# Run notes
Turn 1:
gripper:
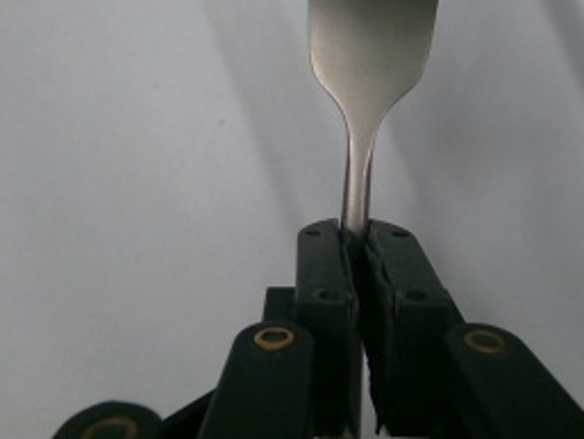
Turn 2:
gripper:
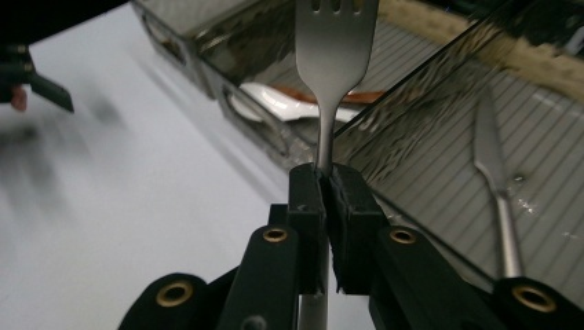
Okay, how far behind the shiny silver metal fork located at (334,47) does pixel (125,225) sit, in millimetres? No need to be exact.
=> 158 millimeters
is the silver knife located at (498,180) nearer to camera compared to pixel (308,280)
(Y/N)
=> N
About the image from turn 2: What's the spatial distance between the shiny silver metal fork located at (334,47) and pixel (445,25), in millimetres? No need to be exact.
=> 310 millimeters
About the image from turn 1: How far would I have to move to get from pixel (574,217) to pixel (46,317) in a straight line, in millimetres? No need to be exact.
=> 153 millimeters
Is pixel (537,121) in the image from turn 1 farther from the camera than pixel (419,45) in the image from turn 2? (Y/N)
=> N
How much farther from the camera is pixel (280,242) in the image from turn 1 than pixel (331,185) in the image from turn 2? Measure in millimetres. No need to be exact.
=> 45 millimeters
